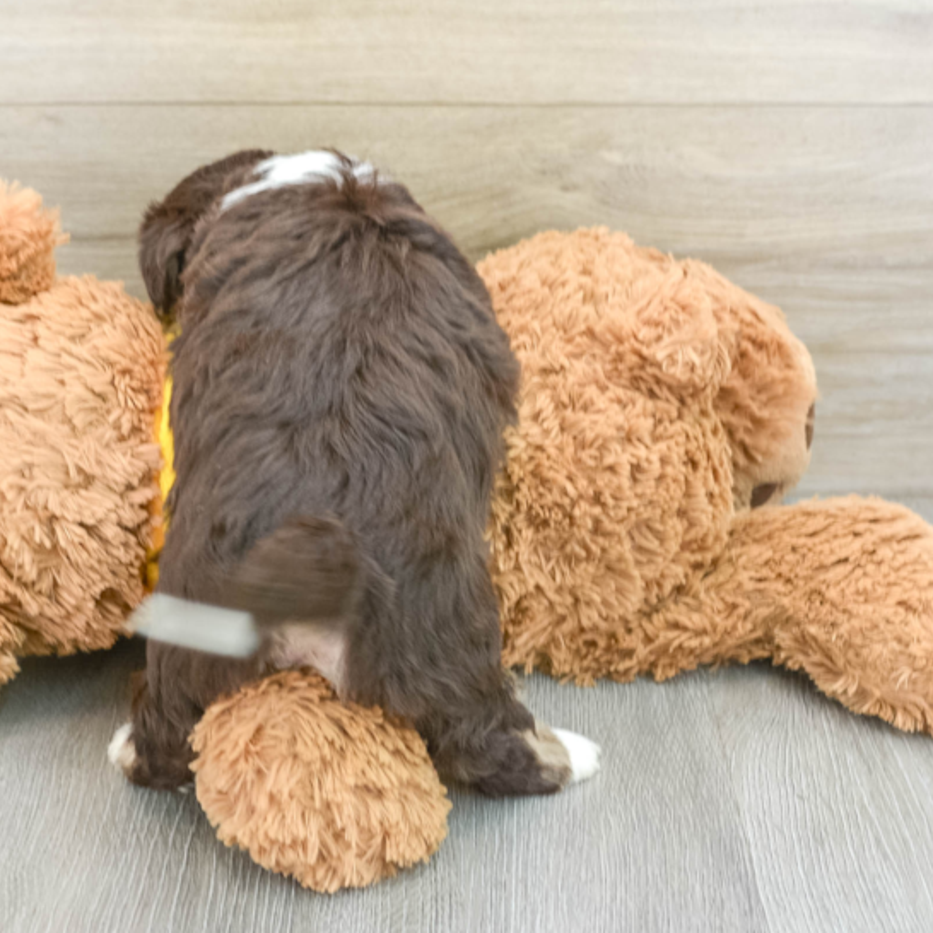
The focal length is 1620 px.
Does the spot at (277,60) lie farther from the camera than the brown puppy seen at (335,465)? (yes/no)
yes
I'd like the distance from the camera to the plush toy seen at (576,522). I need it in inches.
approx. 26.6 inches
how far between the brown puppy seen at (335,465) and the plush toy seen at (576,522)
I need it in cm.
approx. 13.0 centimetres
